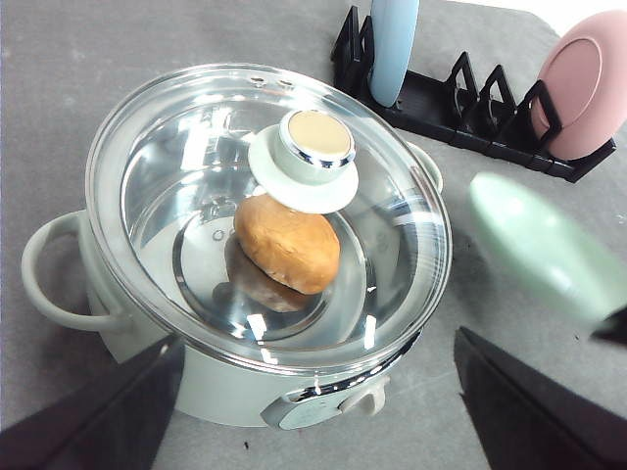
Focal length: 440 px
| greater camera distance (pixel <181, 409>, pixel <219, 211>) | Pixel <219, 211> |
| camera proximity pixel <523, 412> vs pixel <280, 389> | Pixel <523, 412> |
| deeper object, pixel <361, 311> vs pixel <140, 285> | Pixel <361, 311> |
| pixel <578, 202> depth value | 675 mm |
